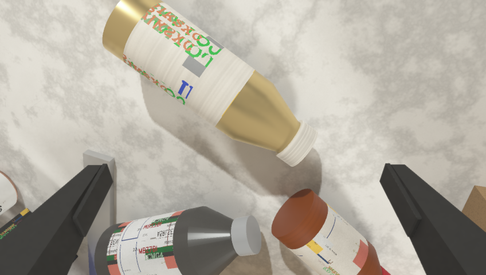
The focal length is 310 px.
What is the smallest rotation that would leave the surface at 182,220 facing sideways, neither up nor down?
10°

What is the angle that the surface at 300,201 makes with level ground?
90°

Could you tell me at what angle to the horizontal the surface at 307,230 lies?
27°

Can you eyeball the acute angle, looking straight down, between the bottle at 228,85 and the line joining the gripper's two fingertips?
34°

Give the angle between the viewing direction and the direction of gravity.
29°

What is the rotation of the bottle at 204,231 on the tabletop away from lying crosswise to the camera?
23°

